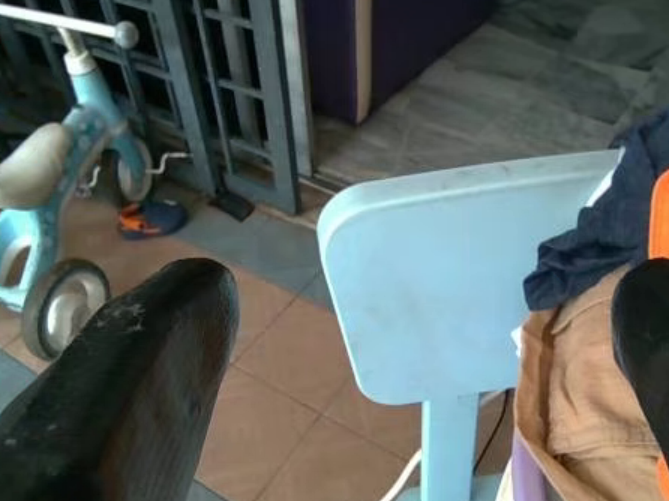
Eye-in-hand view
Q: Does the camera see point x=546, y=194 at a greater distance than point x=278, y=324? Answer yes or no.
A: no
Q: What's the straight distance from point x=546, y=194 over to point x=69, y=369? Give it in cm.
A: Best guess: 34.5 centimeters.
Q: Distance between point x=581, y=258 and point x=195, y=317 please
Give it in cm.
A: 25.7 centimeters or so.
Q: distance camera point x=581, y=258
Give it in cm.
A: Depth: 29.7 centimeters.
